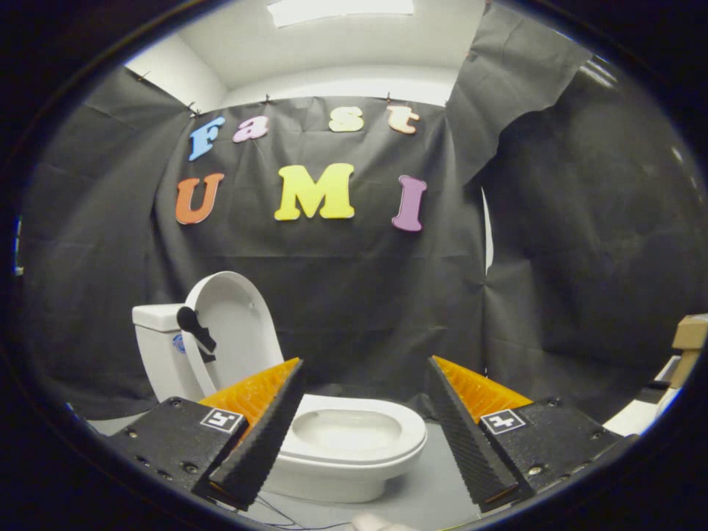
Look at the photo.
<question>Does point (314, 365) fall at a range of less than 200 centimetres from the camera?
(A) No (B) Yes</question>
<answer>B</answer>
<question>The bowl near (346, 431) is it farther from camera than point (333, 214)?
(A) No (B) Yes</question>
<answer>A</answer>
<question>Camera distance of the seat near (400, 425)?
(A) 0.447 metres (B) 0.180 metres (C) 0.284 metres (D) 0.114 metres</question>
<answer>A</answer>
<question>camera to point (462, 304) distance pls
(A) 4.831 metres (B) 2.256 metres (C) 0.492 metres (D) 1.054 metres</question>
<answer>D</answer>
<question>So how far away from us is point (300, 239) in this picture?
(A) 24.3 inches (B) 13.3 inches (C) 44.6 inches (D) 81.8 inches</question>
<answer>C</answer>
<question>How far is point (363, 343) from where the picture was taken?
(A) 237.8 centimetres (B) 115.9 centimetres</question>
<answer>B</answer>
